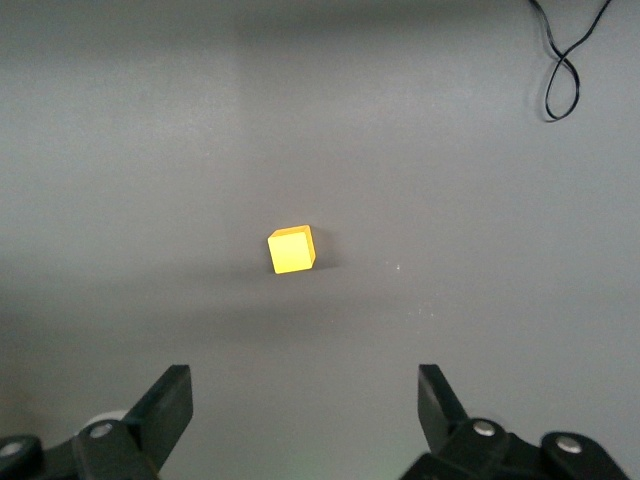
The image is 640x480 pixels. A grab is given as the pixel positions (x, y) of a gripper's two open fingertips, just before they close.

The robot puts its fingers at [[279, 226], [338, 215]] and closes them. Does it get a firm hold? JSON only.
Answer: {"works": false, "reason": "finger_hits_object"}

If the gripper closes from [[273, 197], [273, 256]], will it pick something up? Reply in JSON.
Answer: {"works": false, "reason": "finger_hits_object"}

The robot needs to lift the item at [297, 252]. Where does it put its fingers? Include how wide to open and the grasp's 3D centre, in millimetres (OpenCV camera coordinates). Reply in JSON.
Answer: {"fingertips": [[269, 251], [319, 243]], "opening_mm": 71, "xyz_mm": [-39, 8, 532]}

